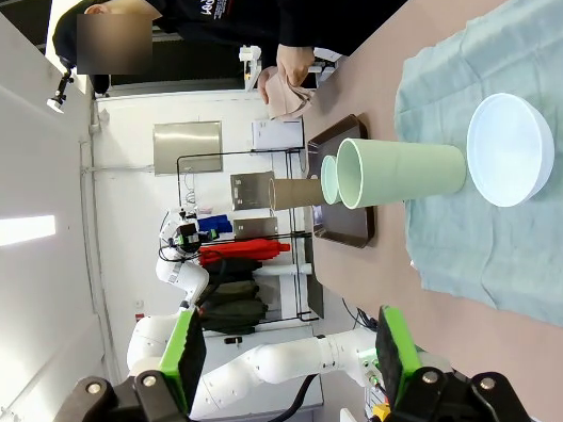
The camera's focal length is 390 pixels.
What's the camera's distance to the green tumbler seen at (x=402, y=173)? Reply in plain English. Answer: The depth is 0.4 meters.
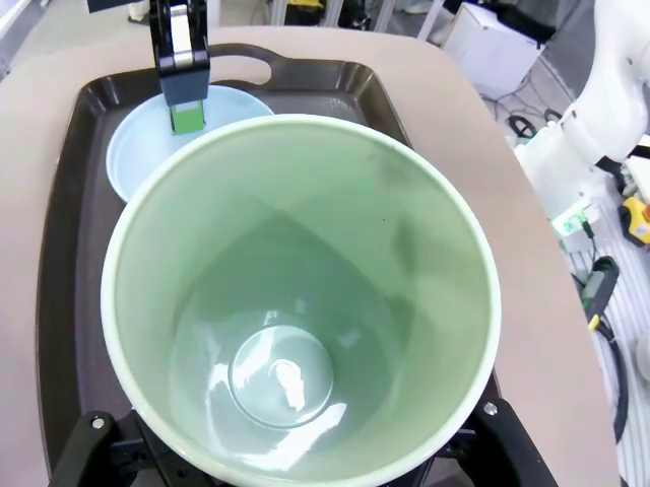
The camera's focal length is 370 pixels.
What's the camera's distance to the white box seen at (x=498, y=46)? Reply in plain English. Answer: The depth is 1.5 meters.
